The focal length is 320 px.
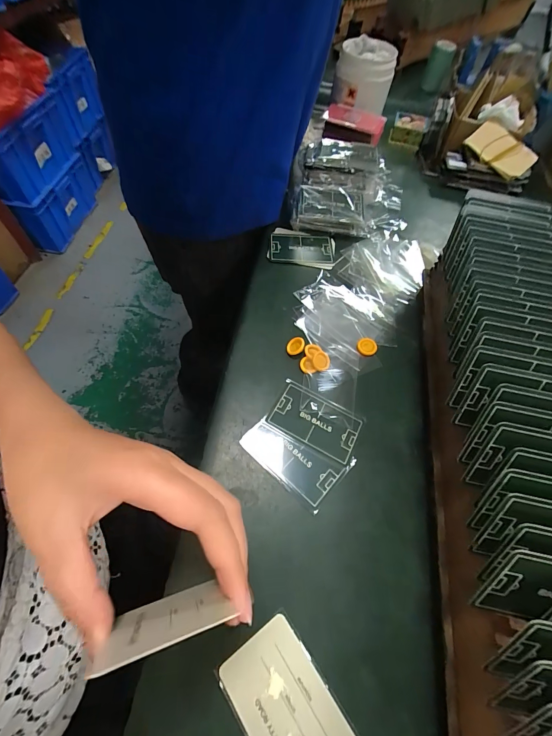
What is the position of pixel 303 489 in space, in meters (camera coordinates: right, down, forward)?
(0.023, 0.104, 0.273)

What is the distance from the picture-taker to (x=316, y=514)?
0.265 metres

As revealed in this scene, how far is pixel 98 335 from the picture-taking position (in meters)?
1.228

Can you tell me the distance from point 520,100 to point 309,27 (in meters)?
0.408

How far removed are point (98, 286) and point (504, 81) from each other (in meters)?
1.437

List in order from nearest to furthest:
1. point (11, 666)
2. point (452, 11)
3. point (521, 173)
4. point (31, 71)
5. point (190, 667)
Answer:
point (190, 667), point (11, 666), point (521, 173), point (452, 11), point (31, 71)

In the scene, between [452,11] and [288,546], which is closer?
[288,546]

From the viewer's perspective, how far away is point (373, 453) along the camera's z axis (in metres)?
0.292

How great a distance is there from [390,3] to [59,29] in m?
1.750

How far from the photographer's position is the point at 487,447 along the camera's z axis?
208 millimetres

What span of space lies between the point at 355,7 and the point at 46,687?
3.639 ft

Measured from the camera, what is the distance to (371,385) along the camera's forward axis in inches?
13.12

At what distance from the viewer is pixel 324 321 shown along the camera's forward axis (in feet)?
1.195

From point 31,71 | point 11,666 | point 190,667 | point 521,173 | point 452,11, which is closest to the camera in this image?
point 190,667

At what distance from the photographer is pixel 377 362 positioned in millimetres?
348

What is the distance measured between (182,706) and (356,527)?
0.531ft

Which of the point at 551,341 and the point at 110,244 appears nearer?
the point at 551,341

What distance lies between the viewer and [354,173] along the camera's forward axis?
1.492 ft

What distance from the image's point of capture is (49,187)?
4.146 ft

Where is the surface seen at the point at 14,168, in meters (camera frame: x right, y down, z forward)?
(-0.965, -0.735, 1.154)

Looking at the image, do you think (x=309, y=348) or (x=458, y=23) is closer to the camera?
(x=309, y=348)

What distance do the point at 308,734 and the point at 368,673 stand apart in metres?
0.051

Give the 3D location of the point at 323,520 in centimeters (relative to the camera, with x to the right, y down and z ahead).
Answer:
(3.9, 12.5, 26.3)
